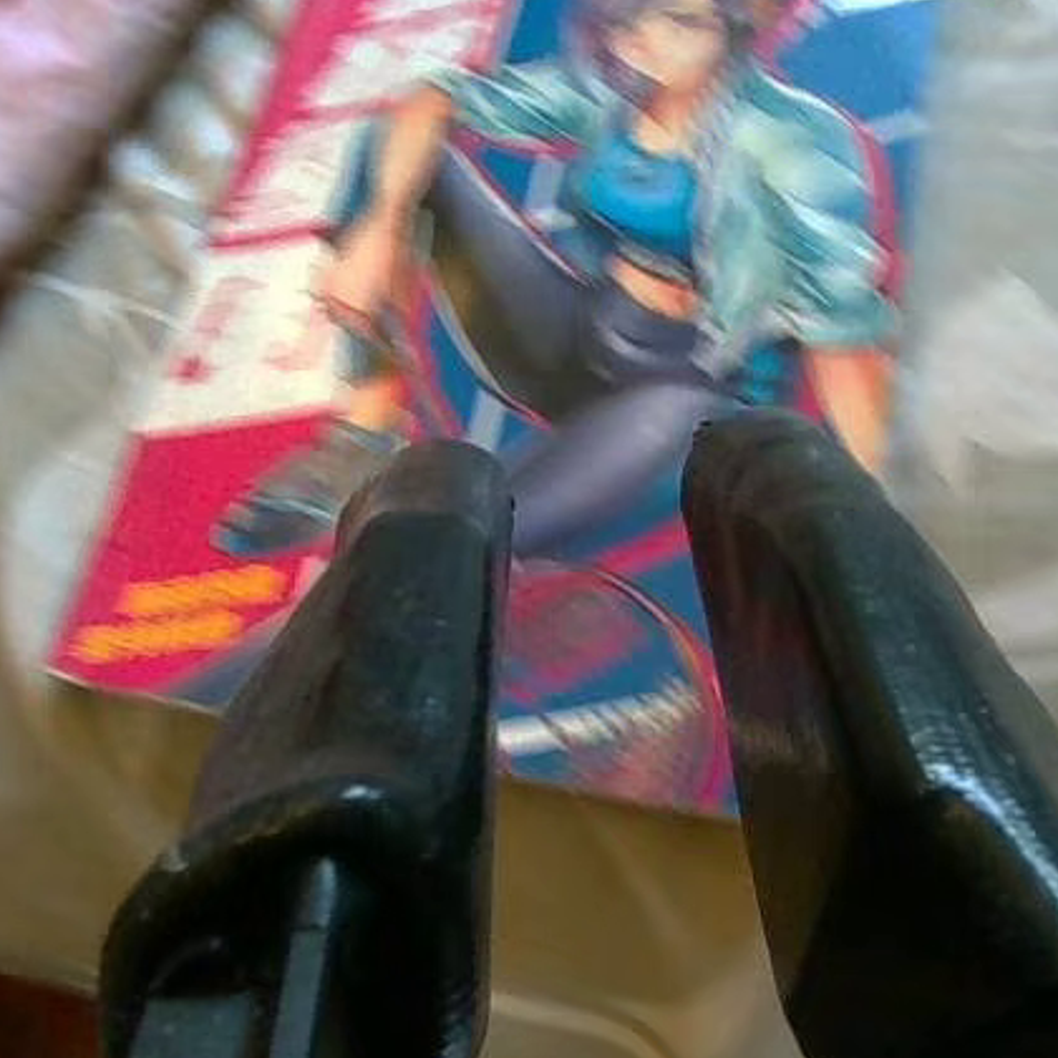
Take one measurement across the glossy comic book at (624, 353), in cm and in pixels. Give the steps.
Physical size ≈ 14.8 cm
Edges: (206, 264), (888, 410)
Size in the image = √((888 − 206)² + (410 − 264)²) = 697 px
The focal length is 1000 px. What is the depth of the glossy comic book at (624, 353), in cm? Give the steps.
Distance = focal length × physical size ÷ size in the image = 1000 × 14.8 ÷ 697 = 21.2 cm
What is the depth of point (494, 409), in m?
0.193
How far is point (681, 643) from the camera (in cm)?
17.4
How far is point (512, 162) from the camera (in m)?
0.212
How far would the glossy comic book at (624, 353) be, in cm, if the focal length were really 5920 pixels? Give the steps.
Distance = focal length × physical size ÷ size in the image = 5920 × 14.8 ÷ 697 = 125.7 cm
